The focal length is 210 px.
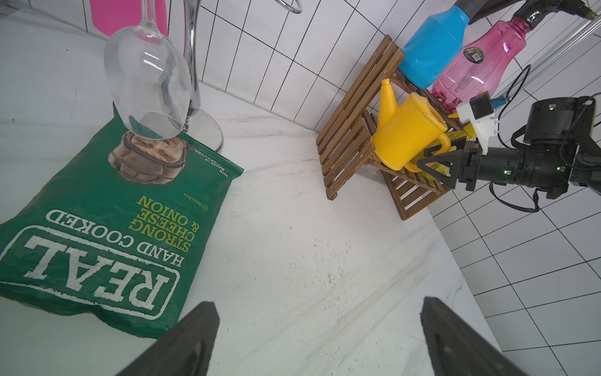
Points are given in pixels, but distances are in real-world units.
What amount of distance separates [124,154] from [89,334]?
17.6 centimetres

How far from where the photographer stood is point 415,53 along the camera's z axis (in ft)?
1.344

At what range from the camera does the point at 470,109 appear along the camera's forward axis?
0.316 meters

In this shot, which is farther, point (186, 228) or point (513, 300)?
point (513, 300)

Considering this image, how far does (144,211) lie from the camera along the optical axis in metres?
0.239

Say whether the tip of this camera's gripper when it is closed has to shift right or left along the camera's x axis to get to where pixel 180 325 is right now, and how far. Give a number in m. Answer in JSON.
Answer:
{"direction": "left", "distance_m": 0.046}

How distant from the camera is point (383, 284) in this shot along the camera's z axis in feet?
1.481

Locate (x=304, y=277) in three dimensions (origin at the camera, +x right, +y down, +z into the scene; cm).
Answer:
(-1.0, 14.2, 36.1)

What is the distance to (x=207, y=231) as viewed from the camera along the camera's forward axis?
29.5 cm

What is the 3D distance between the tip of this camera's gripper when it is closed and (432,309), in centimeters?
5.0

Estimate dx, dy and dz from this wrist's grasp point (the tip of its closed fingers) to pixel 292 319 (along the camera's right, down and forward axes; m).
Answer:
(-0.028, 0.132, 0.218)

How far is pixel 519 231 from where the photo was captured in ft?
1.960

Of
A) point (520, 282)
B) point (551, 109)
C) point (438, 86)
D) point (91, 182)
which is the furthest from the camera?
point (520, 282)

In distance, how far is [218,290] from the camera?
11.12 inches

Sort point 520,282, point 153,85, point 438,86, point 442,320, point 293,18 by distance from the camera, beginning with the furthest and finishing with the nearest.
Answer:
1. point 520,282
2. point 438,86
3. point 293,18
4. point 153,85
5. point 442,320

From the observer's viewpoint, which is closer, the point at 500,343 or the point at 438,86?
the point at 438,86

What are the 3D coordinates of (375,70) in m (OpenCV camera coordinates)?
(0.137, -0.237, 0.449)

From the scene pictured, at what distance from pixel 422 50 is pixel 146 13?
434 millimetres

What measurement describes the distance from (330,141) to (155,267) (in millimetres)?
445

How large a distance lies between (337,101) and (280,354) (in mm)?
584

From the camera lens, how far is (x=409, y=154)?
0.398m

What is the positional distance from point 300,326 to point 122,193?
28.2 cm

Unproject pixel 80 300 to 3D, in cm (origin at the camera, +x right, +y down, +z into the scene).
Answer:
(-21.5, 9.7, 19.6)

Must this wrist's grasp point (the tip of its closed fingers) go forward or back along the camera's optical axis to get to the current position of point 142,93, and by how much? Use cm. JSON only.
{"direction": "forward", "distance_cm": 10.3}

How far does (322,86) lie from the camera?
587mm

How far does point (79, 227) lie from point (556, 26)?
3.464 feet

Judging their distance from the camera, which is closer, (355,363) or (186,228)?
(186,228)
